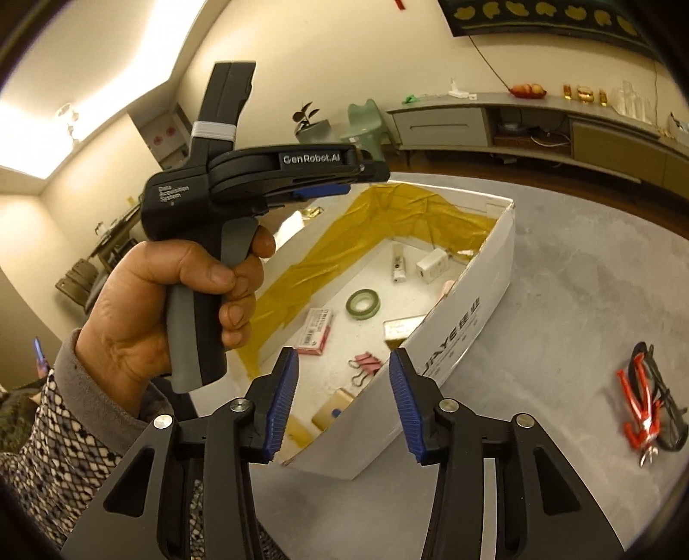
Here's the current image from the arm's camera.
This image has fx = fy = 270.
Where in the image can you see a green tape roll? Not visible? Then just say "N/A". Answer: 364,303
